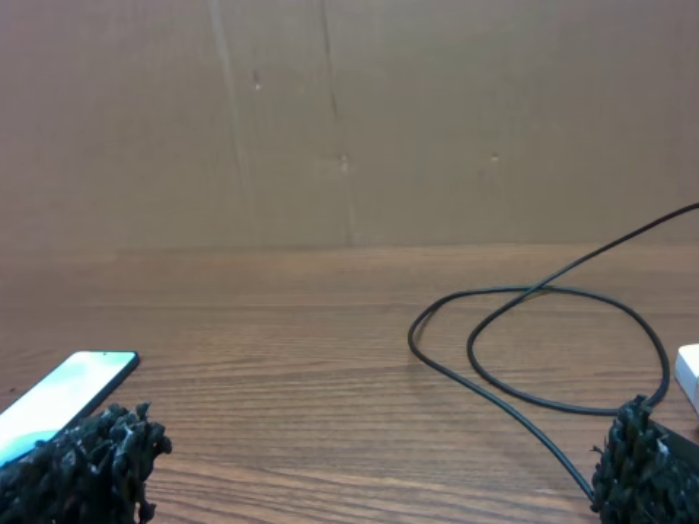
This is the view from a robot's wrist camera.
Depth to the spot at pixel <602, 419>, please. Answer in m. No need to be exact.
I'd say 0.32 metres.
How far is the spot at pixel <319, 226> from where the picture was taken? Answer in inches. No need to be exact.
Looks like 26 inches.
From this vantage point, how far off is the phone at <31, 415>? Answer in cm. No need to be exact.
It's roughly 41 centimetres from the lens.
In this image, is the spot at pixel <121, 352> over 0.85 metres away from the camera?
No
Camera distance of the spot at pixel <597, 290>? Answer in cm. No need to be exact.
I'd say 47 centimetres.
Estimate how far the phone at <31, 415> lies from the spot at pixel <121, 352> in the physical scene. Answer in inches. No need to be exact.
Roughly 3 inches in a straight line.
